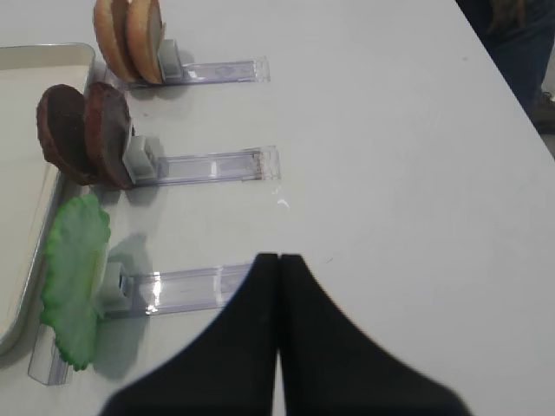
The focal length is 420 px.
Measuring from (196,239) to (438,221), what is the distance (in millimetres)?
215

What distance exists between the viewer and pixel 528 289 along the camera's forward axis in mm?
341

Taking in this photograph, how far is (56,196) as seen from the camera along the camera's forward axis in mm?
381

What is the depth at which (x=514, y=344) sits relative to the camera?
31.5 cm

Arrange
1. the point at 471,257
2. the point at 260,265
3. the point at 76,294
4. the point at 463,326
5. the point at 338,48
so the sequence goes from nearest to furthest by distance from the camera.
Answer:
the point at 260,265, the point at 76,294, the point at 463,326, the point at 471,257, the point at 338,48

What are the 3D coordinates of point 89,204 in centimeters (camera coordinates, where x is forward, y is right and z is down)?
(30.5, -13.6, 0.7)

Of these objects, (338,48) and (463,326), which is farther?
(338,48)

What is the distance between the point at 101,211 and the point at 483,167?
34.9 cm

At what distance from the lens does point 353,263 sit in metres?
0.354

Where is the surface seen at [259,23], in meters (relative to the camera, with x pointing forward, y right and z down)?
(0.567, -0.027, -0.228)

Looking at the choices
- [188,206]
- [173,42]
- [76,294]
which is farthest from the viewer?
[173,42]

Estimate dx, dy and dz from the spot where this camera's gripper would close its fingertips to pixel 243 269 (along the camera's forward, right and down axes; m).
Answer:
(0.229, -0.030, 0.037)

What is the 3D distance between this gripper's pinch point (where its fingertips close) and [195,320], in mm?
226

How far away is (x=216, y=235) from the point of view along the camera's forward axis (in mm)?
371

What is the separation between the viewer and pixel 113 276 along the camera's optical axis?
0.999 feet

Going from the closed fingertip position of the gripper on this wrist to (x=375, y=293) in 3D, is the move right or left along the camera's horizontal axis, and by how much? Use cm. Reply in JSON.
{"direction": "right", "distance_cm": 7.7}

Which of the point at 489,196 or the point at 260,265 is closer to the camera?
the point at 260,265

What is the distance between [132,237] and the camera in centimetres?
37.2

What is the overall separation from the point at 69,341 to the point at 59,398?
0.072 m

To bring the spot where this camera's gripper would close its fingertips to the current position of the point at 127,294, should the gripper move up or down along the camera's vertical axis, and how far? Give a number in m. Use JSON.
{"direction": "down", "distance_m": 0.051}

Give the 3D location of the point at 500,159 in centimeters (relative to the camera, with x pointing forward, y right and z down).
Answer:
(42.1, 21.8, -3.4)

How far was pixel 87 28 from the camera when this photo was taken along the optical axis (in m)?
0.558

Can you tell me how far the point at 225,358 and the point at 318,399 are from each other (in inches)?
0.77

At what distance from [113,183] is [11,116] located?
0.647 feet

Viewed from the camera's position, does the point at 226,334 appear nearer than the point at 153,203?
Yes

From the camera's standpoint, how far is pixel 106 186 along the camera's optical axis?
40.5 centimetres

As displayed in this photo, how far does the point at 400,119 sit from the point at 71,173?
1.069ft
